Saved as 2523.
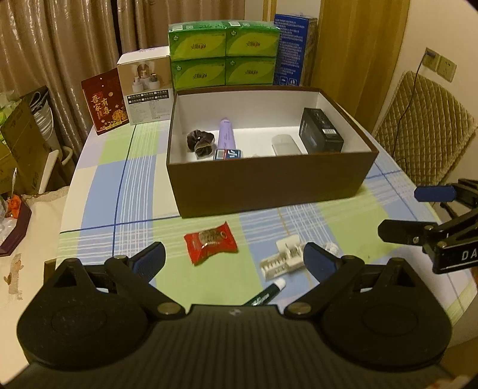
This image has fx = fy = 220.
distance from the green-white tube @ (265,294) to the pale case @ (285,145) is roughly twelve inches
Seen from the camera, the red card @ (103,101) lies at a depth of eighteen inches.
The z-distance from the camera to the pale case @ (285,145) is eighteen inches.
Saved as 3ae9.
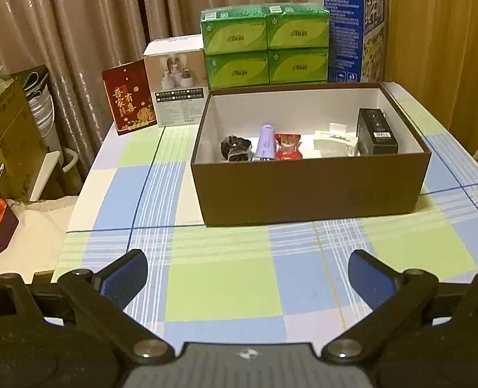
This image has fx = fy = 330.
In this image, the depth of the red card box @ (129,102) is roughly twenty-seven inches.
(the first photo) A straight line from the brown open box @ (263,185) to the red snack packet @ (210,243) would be four inches long.
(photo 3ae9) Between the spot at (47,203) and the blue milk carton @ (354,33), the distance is forty-one inches.
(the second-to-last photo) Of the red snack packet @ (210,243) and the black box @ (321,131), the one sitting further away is the black box.
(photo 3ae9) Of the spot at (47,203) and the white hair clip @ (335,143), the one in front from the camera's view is the white hair clip @ (335,143).
